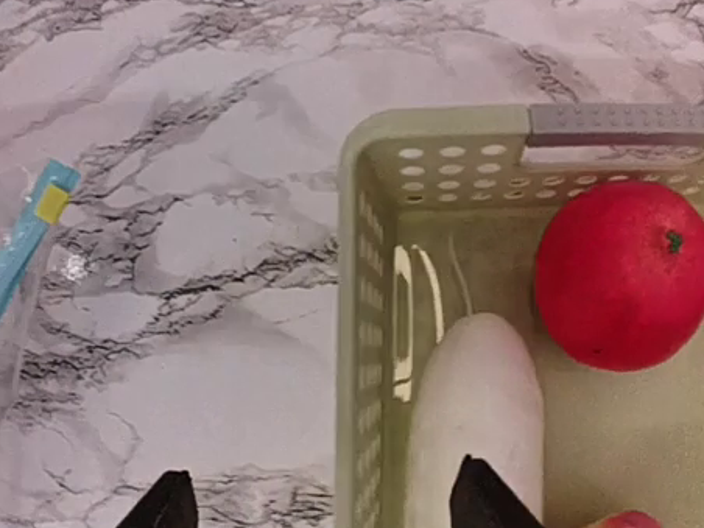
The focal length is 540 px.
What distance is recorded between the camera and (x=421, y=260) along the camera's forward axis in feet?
0.815

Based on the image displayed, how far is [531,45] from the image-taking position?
0.261 metres

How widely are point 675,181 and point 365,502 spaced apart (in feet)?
0.602

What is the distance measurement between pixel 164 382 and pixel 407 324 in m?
0.124

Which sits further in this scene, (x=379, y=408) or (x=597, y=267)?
(x=379, y=408)

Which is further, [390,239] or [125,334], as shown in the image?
[125,334]

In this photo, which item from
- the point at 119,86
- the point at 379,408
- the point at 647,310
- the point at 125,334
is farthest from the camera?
the point at 119,86

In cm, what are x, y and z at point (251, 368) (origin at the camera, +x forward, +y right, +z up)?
(25.2, -4.8, -5.0)

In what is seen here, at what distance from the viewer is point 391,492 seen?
227mm

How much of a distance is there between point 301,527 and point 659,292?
0.187 m

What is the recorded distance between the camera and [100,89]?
29.2cm

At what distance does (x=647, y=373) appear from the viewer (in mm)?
225

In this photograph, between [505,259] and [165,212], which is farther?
[165,212]

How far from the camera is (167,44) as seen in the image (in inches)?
11.43

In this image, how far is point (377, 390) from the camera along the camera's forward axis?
209 mm

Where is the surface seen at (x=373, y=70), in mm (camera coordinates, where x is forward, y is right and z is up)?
(269, 12, 101)

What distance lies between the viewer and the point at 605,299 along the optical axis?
0.176 meters

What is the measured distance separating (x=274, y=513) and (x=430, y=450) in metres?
0.100

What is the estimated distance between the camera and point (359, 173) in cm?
17.8

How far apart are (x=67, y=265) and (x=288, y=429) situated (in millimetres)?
154

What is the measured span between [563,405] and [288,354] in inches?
5.13

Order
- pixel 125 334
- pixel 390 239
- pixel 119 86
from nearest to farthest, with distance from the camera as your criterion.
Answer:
1. pixel 390 239
2. pixel 125 334
3. pixel 119 86

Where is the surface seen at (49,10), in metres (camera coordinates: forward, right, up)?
(0.313, -0.217, 0.181)
